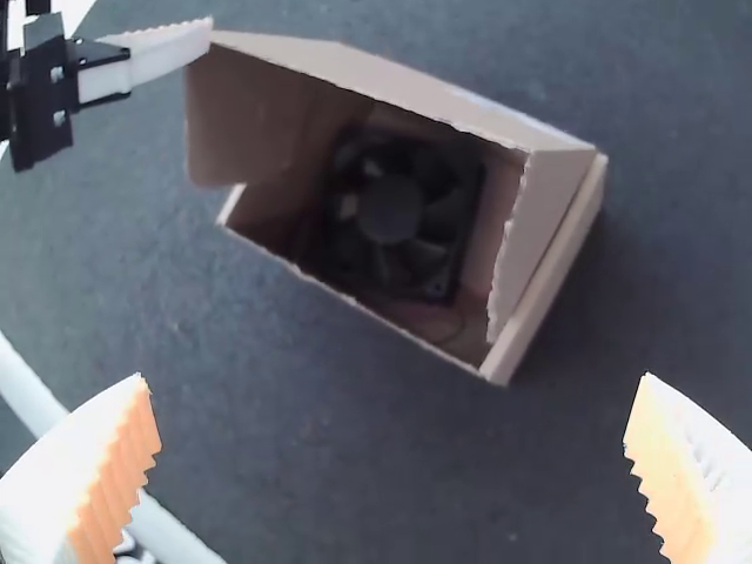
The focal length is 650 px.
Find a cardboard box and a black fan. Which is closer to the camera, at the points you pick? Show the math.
Cardboard box: at (270, 99), depth: about 33.1 cm
Black fan: at (403, 194), depth: about 38.4 cm
Depths: 33.1 < 38.4
Closer to the camera: cardboard box
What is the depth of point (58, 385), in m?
0.479
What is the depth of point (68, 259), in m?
0.496
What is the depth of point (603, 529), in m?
0.348
